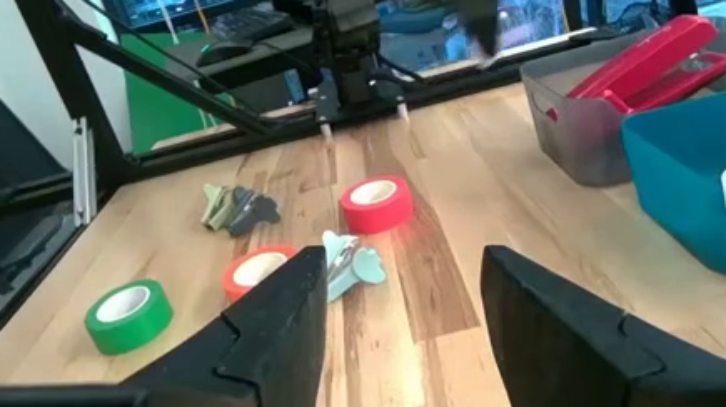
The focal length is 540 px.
(1) To set a cup at the far right of the pair in the image, next to which object should it go, the red stapler or the red tape roll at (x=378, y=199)?
Solution: The red stapler
(2) Suppose someone rolled the red stapler directly at the red tape roll. Would it head toward the left or right of the photo?
Solution: Left
(3) Suppose the gripper picks items starting from the bottom of the frame and working up. Which of the red stapler or the red tape roll does it pick second?
Solution: The red stapler
